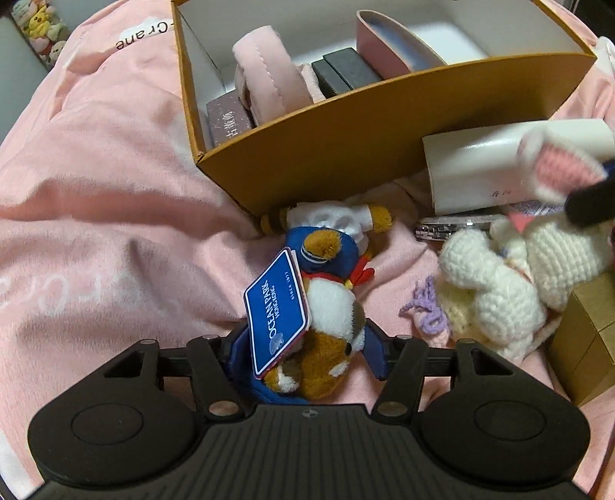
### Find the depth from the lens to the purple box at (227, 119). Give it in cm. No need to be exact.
16 centimeters

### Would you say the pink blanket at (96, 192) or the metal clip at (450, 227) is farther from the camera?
The metal clip

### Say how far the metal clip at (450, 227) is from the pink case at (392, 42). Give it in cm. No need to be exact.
12 centimeters

